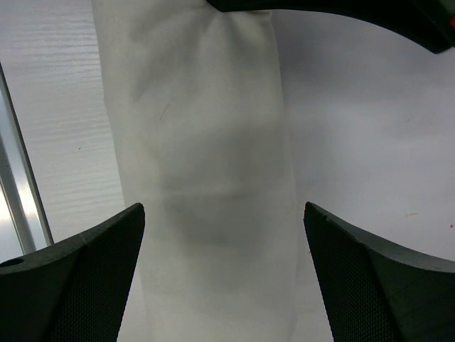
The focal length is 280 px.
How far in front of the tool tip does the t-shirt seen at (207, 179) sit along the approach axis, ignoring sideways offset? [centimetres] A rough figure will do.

Around 5 centimetres forward.

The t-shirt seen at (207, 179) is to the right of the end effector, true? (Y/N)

N

